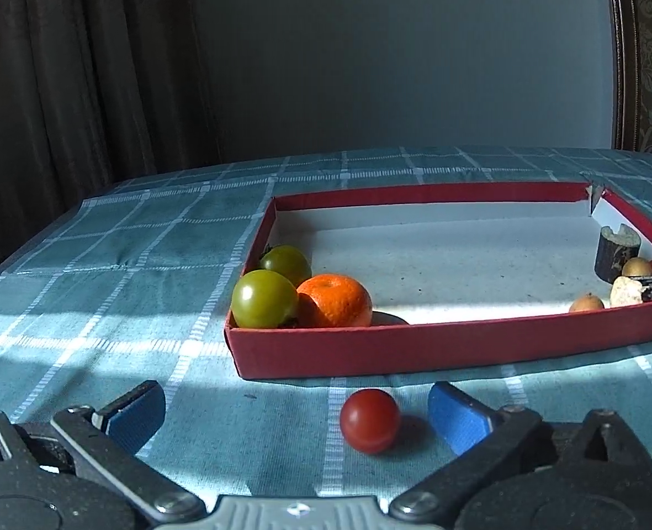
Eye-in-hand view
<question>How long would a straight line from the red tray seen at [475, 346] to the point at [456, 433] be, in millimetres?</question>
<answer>It's about 84 millimetres.</answer>
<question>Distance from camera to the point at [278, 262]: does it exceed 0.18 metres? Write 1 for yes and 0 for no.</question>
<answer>1</answer>
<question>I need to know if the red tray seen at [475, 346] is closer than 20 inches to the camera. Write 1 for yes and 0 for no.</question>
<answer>1</answer>
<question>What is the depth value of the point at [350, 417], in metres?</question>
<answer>It's 0.16 metres away.</answer>
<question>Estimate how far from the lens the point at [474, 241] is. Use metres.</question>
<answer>0.32 metres or so.</answer>
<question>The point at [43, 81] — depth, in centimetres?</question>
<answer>Depth: 64 centimetres.</answer>
